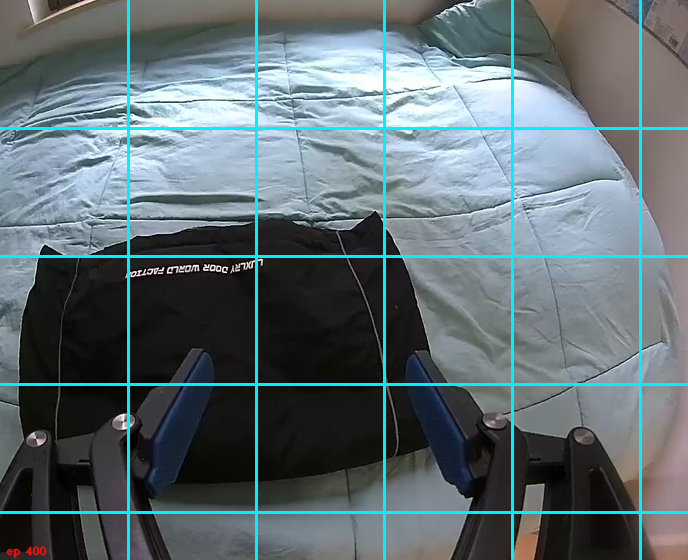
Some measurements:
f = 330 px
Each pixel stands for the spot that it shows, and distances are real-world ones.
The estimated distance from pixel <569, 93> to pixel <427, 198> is 0.542 m.
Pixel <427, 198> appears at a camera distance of 0.574 m.
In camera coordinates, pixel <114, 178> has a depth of 0.491 m.
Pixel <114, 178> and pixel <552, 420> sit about 0.861 m from each other.
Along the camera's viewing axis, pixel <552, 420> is 0.409 m out.
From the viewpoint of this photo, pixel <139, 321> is 0.321 m away.
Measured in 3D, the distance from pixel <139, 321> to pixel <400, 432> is 0.324 m.
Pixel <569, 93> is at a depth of 0.602 m.
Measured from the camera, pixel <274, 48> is 0.676 m away.
